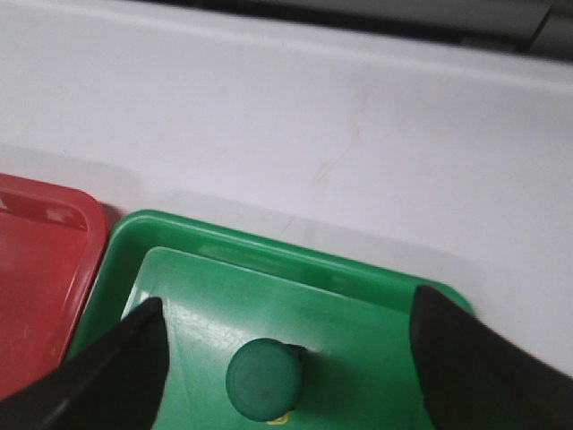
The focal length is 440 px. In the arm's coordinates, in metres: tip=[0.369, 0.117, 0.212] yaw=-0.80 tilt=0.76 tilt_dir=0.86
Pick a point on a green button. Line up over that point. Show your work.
Green button: pixel (263, 372)
Spot straight below the gripper: (318, 364)
Offset right in the picture: about -0.025 m
Offset up in the picture: about -0.007 m
Picture right, in the arm's axes = (cos(yaw), sin(yaw)) = (cos(-0.80), sin(-0.80)) = (0.697, -0.717)
Picture up, in the arm's axes = (-sin(yaw), cos(yaw)) = (0.717, 0.697)
Move = offset right * picture right + offset up * picture up = -0.025 * (0.697, -0.717) + (-0.007) * (0.717, 0.697) = (-0.022, 0.013) m
New position = tip + move = (0.369, 0.117) + (-0.022, 0.013) = (0.347, 0.130) m
Length of the move = sqrt((-0.022)^2 + 0.013^2) = 0.026 m
Lined up already (within 0.02 m)? 0.026 >= 0.02, so no
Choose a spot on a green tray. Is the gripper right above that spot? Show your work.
Green tray: pixel (234, 287)
Spot straight below the gripper: (318, 364)
Offset right in the picture: about -0.057 m
Offset up in the picture: about 0.051 m
Picture right, in the arm's axes = (cos(yaw), sin(yaw)) = (cos(-0.80), sin(-0.80)) = (0.697, -0.717)
Picture up, in the arm's axes = (-sin(yaw), cos(yaw)) = (0.717, 0.697)
Move = offset right * picture right + offset up * picture up = -0.057 * (0.697, -0.717) + 0.051 * (0.717, 0.697) = (-0.003, 0.076) m
New position = tip + move = (0.369, 0.117) + (-0.003, 0.076) = (0.366, 0.193) m
Length of the move = sqrt((-0.003)^2 + 0.076^2) = 0.076 m
Lined up (within 0.02 m)? 0.076 >= 0.02, so no
